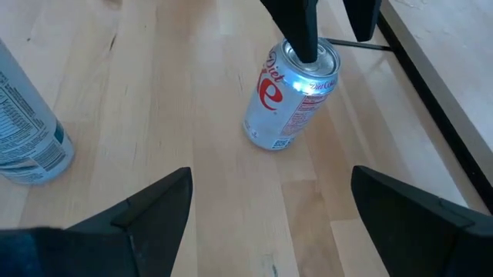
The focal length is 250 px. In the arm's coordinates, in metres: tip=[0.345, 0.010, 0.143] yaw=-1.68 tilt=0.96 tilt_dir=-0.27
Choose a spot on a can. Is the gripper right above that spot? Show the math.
Can: pixel (296, 84)
Spot straight below the gripper: (223, 246)
Gap right in the picture ≈ 0.040 m
Gap up in the picture ≈ 0.108 m
Picture right, in the arm's axes = (cos(yaw), sin(yaw)) = (cos(-1.68), sin(-1.68)) = (-0.109, -0.994)
Picture up, in the arm's axes = (-sin(yaw), cos(yaw)) = (0.994, -0.109)
Move = gap right · picture right + gap up · picture up = 0.040 · (-0.109, -0.994) + 0.108 · (0.994, -0.109) = (0.103, -0.052) m
Goal = tip + move = (0.345, 0.010) + (0.103, -0.052) = (0.448, -0.042) m
Length of the move = √(0.103² + (-0.052)²) = 0.115 m
Lined up (within 0.02 m)? 0.115 ≥ 0.02, so no
